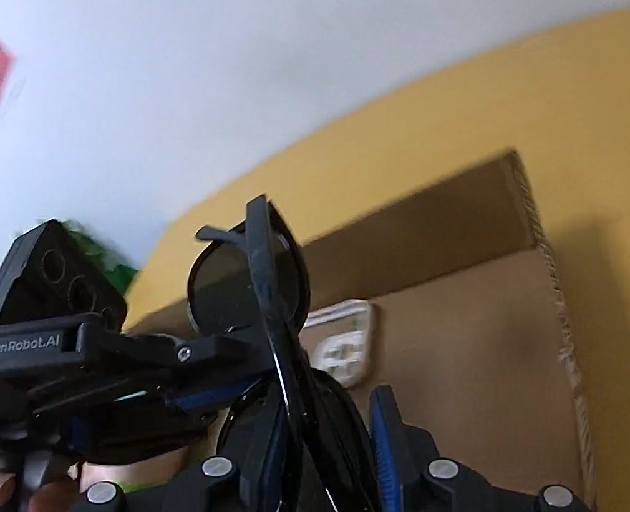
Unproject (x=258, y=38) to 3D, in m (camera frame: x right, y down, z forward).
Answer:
(-0.107, -0.408, 0.630)

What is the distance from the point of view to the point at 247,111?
29.65 inches

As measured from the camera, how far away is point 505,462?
0.16 m

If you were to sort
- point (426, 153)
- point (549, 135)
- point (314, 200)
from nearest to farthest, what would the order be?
1. point (549, 135)
2. point (426, 153)
3. point (314, 200)

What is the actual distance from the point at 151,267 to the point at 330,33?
65.6 cm

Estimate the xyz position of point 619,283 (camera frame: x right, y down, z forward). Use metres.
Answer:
(0.191, 0.012, 0.186)

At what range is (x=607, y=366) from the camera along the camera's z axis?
161mm

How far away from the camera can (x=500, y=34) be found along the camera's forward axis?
52.6 cm

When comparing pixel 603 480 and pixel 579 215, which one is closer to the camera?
pixel 603 480

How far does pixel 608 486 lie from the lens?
0.392 feet

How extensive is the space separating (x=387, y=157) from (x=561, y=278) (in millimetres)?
312

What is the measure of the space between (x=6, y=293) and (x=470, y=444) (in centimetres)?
25.1

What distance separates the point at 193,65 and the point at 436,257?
66.6 cm

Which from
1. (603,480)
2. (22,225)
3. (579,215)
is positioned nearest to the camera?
(603,480)

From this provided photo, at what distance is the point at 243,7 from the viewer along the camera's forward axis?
1.917ft

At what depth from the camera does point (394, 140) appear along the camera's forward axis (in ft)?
1.67

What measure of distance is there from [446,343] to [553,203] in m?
0.15

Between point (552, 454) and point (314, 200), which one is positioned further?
point (314, 200)

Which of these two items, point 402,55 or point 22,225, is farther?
point 22,225

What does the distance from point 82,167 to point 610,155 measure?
3.828ft

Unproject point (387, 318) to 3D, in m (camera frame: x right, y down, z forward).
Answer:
(0.055, 0.047, 0.286)

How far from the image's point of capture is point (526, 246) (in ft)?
0.79

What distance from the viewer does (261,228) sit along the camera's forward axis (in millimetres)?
128
